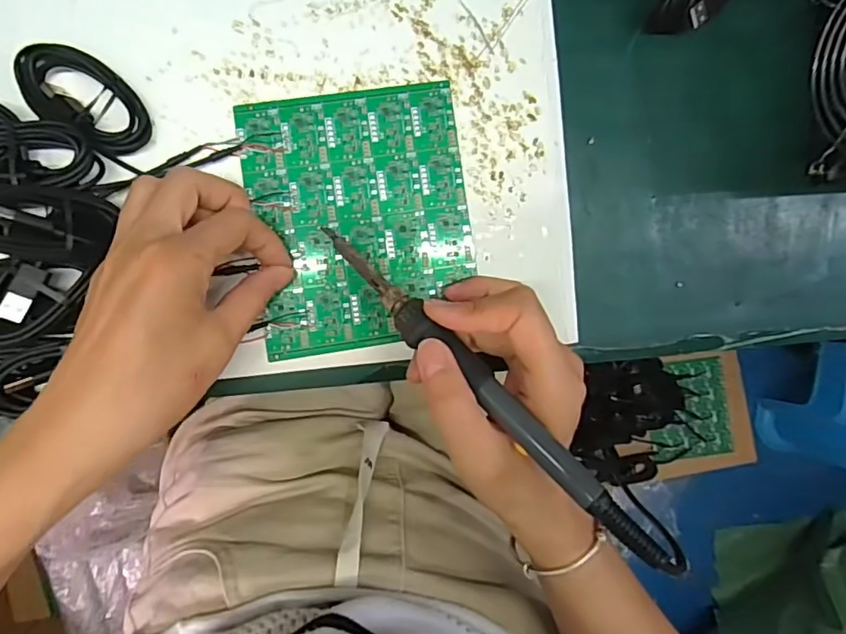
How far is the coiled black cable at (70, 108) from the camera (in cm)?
29.0
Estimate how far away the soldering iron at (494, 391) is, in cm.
25.4
